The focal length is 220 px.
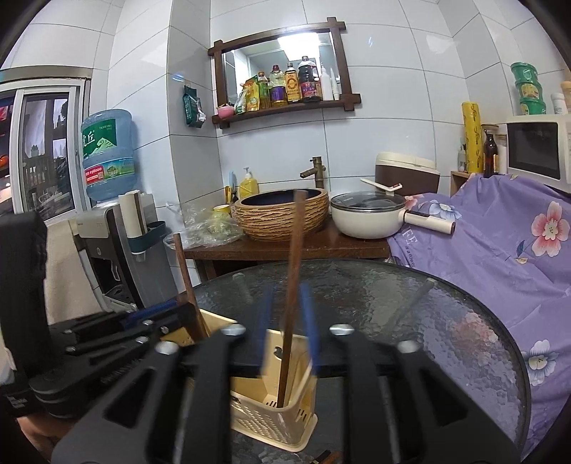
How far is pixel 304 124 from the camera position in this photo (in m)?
1.016

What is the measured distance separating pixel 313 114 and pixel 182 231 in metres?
0.829

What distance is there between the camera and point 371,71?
2.762ft

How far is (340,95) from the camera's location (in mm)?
882

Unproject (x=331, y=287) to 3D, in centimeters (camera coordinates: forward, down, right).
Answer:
(49.9, 13.6, 11.0)

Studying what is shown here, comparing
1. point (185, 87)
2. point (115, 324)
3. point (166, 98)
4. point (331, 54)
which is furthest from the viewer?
point (331, 54)

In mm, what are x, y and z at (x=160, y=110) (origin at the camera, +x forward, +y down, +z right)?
(722, -511, -533)

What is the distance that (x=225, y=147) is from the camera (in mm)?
1138

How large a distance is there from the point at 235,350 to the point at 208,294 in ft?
1.636

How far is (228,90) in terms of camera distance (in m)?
1.037

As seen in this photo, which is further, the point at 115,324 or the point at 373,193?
the point at 373,193

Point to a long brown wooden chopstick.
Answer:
(293, 286)

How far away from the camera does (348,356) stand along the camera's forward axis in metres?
0.066

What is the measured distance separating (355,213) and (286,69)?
829 millimetres

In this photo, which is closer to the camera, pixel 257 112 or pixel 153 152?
pixel 153 152

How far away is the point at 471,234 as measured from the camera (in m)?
0.493

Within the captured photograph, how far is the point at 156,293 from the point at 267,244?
0.585 m

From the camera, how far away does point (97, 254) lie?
693 millimetres
